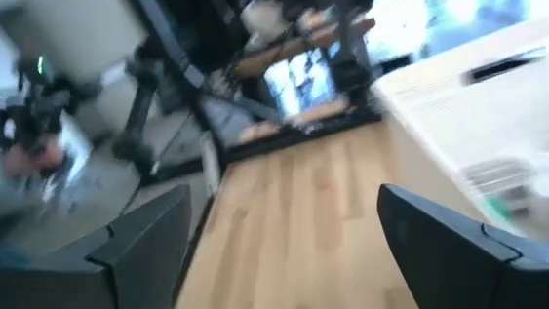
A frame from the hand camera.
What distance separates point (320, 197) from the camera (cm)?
Point (320, 197) is at a depth of 57.3 cm.
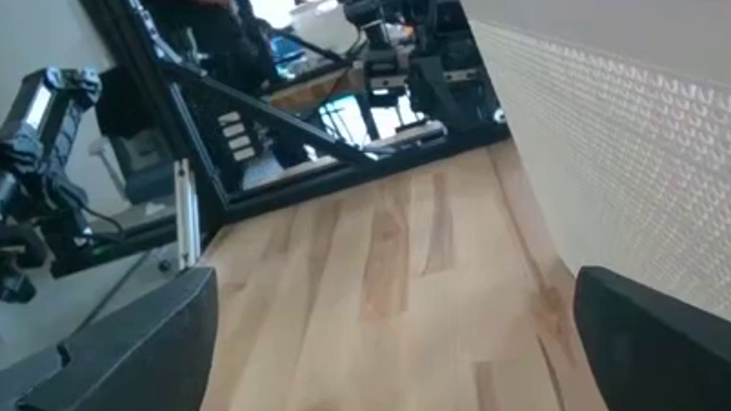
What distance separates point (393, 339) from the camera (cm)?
Point (393, 339) is at a depth of 42.6 cm.
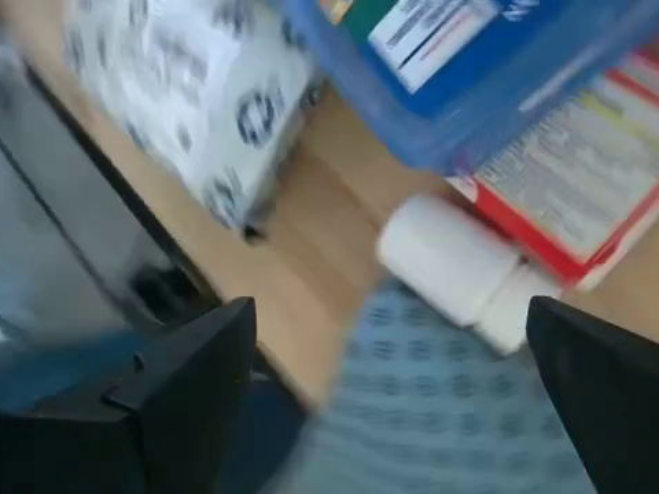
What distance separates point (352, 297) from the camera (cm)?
Point (352, 297) is at a depth of 25.5 cm.
